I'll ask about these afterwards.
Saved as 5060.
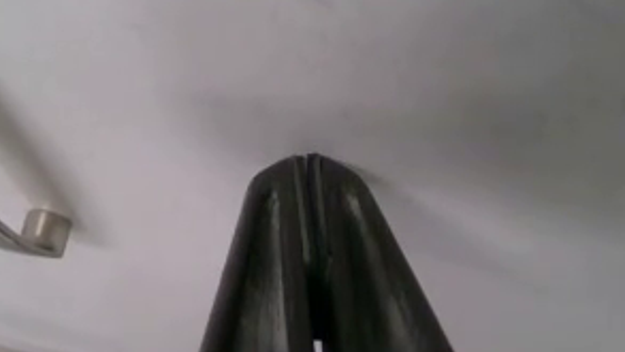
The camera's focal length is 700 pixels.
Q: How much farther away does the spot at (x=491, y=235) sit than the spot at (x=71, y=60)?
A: 29 mm
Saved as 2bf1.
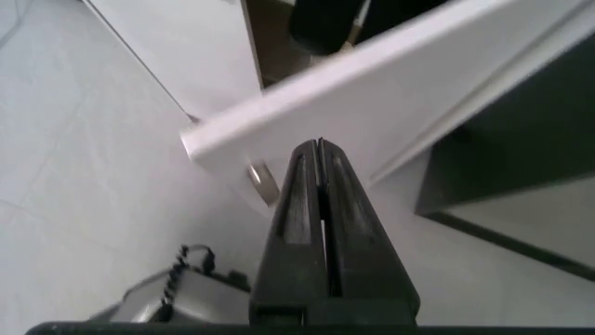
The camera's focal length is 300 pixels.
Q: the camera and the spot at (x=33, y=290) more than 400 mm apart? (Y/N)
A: Y
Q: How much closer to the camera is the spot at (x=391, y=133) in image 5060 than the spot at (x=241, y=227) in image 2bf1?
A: 752 mm
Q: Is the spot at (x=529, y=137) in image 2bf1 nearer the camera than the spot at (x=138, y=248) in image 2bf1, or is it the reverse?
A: the spot at (x=529, y=137) in image 2bf1
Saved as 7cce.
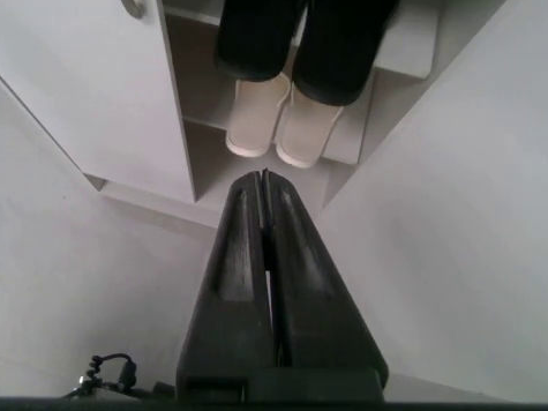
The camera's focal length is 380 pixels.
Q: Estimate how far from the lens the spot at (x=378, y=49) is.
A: 396 mm
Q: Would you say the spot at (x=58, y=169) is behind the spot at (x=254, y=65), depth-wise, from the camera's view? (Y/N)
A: Y
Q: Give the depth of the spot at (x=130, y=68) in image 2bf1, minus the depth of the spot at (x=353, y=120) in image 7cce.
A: 426 mm
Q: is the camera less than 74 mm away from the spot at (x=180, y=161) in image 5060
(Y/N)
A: N
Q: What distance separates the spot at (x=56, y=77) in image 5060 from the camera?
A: 146 mm
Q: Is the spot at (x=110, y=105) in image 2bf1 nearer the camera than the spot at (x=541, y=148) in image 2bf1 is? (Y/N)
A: N
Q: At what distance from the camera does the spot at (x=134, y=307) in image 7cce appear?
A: 838 mm
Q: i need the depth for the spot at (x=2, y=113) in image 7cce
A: 949 mm
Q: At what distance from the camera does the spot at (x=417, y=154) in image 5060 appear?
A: 134 mm
